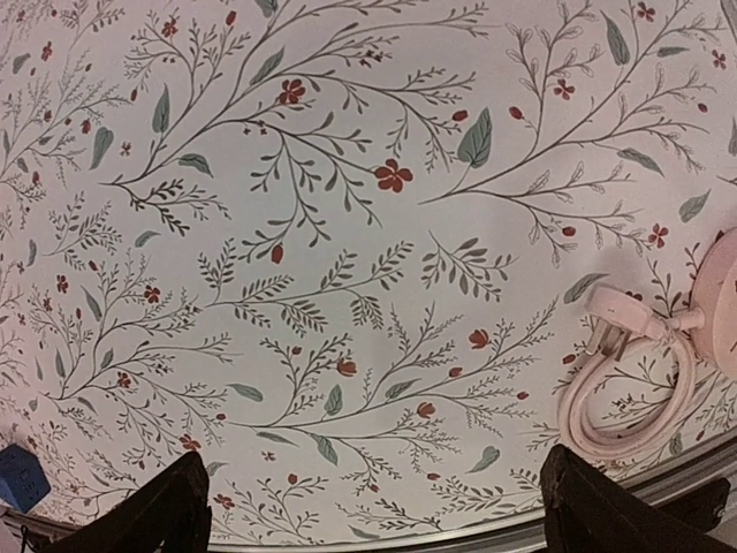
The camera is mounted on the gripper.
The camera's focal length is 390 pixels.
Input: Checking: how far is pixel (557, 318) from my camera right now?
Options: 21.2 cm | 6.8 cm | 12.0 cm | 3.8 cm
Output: 21.2 cm
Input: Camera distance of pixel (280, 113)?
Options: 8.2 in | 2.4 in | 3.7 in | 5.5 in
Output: 8.2 in
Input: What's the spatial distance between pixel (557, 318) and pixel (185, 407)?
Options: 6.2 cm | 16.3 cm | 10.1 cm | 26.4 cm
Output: 26.4 cm
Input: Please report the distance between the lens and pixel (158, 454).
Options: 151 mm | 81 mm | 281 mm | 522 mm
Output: 281 mm
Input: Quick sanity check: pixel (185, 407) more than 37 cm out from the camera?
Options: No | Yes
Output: No
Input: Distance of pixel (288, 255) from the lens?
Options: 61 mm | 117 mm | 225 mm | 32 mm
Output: 225 mm
